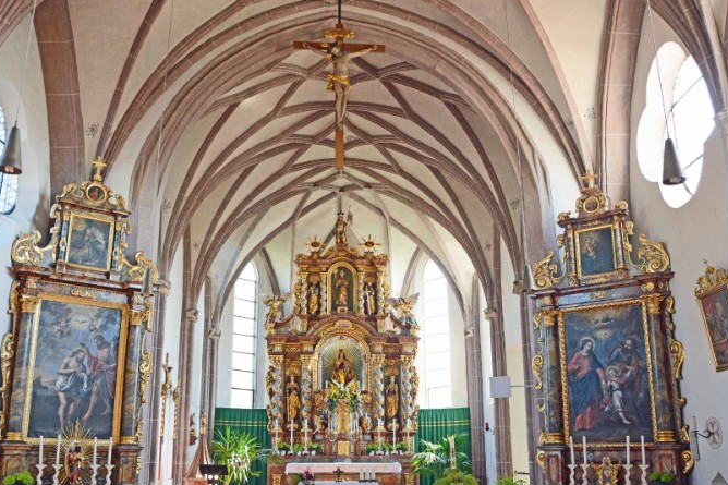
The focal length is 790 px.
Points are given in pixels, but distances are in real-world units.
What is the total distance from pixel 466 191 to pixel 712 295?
1191cm

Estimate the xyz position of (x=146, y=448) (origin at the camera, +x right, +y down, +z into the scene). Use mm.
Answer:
(-4769, 4519, 17162)

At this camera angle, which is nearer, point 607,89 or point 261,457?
point 607,89

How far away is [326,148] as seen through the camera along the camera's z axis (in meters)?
24.7

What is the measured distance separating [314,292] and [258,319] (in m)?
4.06

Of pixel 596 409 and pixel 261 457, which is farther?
pixel 261 457

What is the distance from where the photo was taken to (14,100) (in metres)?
14.2

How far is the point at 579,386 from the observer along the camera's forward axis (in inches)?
587

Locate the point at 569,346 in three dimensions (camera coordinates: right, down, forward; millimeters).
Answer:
(3940, 1988, 15185)

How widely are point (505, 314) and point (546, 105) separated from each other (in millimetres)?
8493

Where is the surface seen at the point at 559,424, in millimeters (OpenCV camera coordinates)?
(3684, 3430, 14885)

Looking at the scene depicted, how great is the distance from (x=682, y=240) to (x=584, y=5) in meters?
4.71

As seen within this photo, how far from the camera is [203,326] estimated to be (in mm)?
26087

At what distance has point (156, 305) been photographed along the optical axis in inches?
743

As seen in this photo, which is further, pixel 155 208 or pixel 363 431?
pixel 363 431

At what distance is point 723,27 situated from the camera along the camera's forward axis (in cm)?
1124

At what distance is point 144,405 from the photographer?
1577 cm

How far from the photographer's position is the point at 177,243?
2000 centimetres

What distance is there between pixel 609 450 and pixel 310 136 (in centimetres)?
1286

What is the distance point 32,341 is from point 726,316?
1127 centimetres

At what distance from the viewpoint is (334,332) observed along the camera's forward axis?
26.3 m
